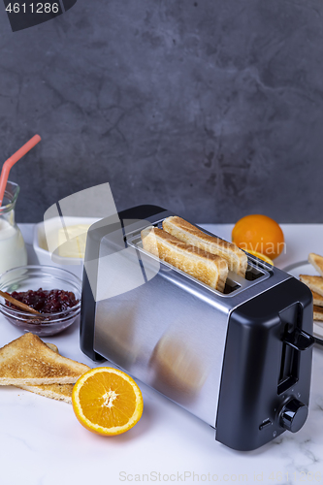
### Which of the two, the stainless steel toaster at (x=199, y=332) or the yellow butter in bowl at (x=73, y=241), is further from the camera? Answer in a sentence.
The farther one is the yellow butter in bowl.

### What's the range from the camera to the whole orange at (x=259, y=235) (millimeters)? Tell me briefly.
Approximately 1124 millimetres.

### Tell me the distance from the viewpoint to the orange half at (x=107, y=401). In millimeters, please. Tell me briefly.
Close to 831 millimetres.

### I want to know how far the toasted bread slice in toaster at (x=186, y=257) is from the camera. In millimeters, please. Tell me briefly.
Around 833 millimetres.

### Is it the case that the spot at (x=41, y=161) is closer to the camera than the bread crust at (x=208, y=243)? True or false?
False.

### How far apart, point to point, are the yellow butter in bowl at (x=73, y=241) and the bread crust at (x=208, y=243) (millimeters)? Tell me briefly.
~297 millimetres

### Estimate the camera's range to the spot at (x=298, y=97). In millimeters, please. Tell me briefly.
1188 millimetres.

